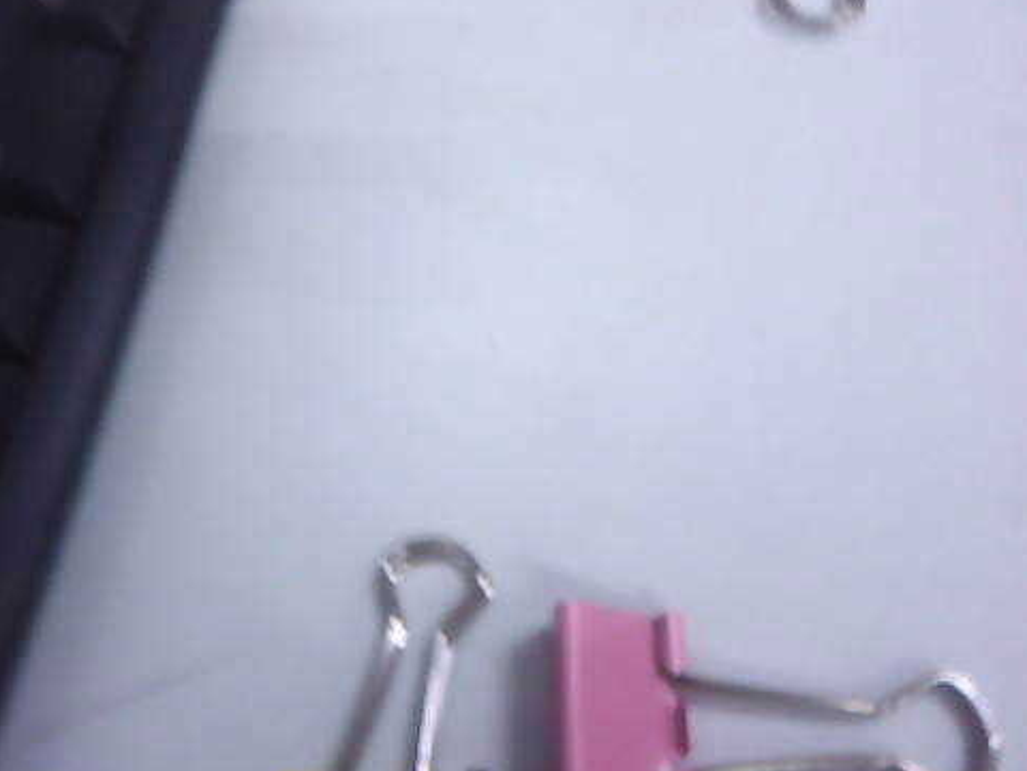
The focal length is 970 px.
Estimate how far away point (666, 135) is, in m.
0.149
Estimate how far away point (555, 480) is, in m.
0.128
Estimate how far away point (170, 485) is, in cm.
13.9
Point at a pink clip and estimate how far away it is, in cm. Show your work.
Position in the image: (621, 712)
Edge pixels: (560, 725), (686, 722)
Size in the image = sqrt((686 - 560)^2 + (725 - 722)^2) = 126 px
Actual size: about 1.5 cm
Depth = focal length * actual size / size in the image = 970 * 1.5 / 126 = 11.5 cm
